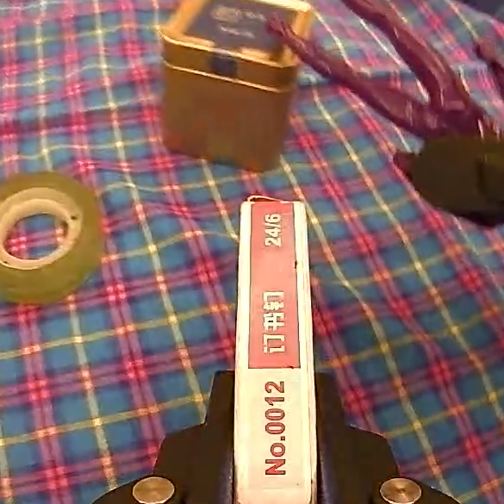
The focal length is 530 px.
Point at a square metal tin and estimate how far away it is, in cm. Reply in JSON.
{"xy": [232, 81], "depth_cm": 16.9}
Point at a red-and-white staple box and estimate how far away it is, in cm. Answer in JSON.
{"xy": [273, 335], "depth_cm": 10.2}
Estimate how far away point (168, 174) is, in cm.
19.4
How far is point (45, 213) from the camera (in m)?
0.172
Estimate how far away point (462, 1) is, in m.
0.278
